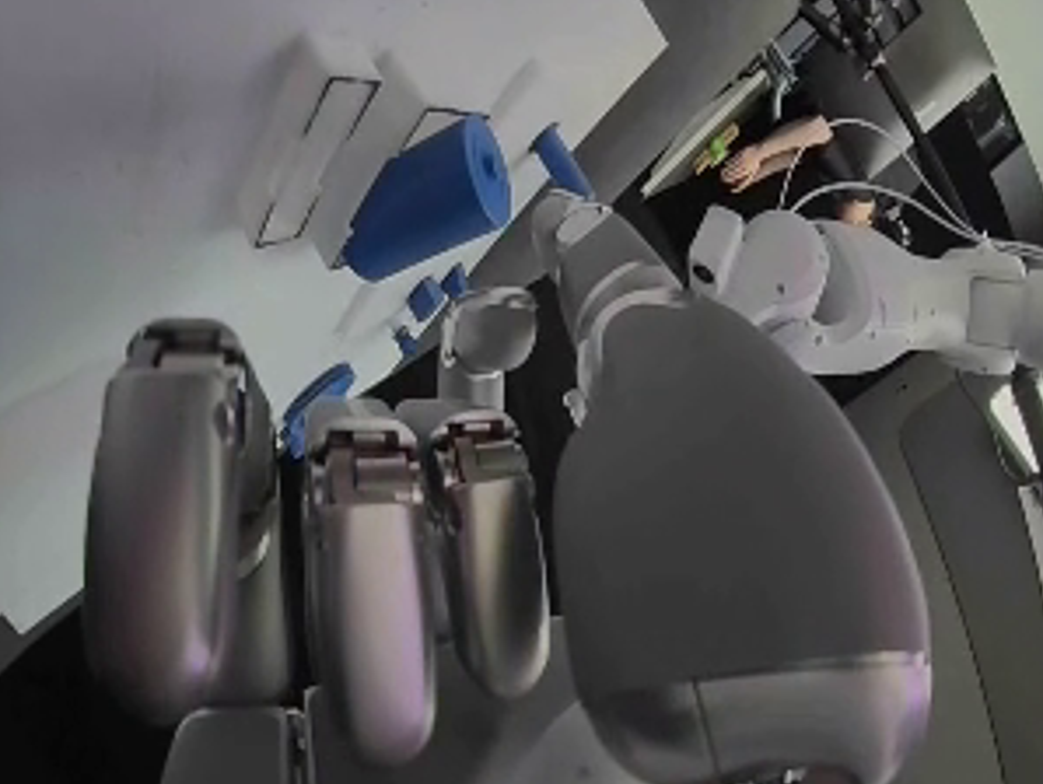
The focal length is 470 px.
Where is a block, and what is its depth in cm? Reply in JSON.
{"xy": [435, 190], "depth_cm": 14.4}
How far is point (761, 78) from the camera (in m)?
1.445
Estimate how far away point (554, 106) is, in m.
0.239
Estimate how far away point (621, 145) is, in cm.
48.0
